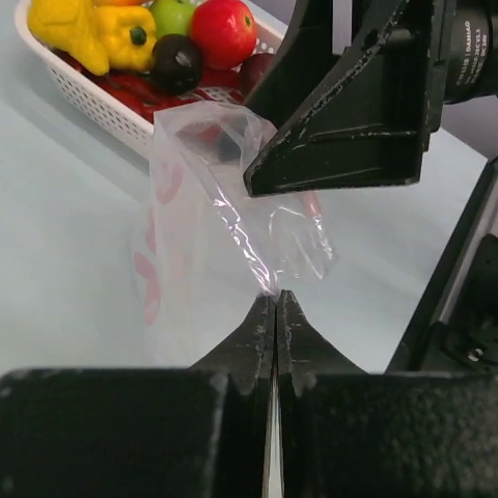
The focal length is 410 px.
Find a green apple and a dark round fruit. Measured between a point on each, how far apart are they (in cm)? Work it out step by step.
Green apple: at (174, 25), depth ≈ 49.8 cm
Dark round fruit: at (176, 72), depth ≈ 46.6 cm
Gap across the image ≈ 7.4 cm
Depth gap = 49.8 − 46.6 = 3.2 cm
Distance = √(gap across the image² + depth gap²) = √(7.4² + 3.2²) = 8.1 cm
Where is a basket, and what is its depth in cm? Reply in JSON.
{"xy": [116, 118], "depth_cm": 41.9}
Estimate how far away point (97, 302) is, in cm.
37.8
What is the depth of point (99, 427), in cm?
3.1
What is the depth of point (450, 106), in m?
0.691
